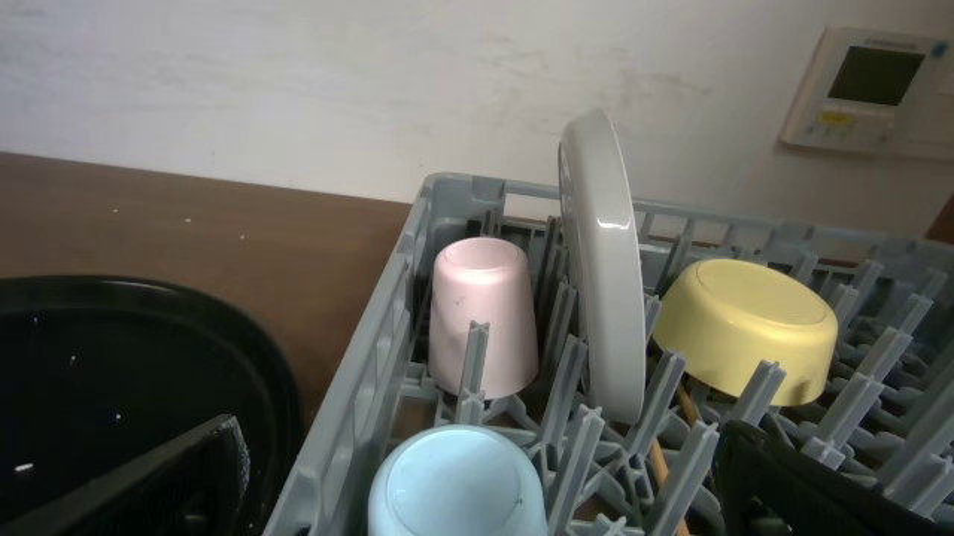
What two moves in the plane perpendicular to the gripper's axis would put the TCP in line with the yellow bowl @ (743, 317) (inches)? right by 6.4 in, down by 3.0 in
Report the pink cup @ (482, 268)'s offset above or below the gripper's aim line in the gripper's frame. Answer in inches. down by 1.8 in
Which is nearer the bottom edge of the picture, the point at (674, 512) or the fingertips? the point at (674, 512)
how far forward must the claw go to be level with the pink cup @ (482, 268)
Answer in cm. 18.4 cm
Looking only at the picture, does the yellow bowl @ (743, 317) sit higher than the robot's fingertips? yes
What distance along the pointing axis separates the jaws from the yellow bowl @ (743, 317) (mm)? 181 mm
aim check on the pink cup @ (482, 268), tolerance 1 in no
